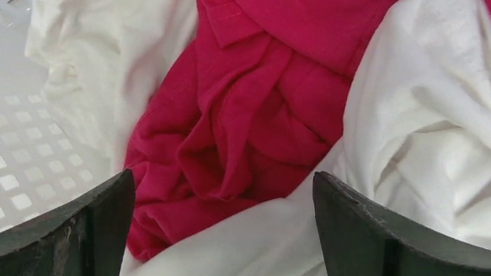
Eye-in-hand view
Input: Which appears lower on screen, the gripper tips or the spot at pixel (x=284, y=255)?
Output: the spot at pixel (x=284, y=255)
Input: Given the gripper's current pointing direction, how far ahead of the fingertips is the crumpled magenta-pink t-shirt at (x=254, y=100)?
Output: 3.8 centimeters
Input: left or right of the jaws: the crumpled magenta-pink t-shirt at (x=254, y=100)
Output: right
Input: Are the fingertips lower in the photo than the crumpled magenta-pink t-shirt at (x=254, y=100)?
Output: yes
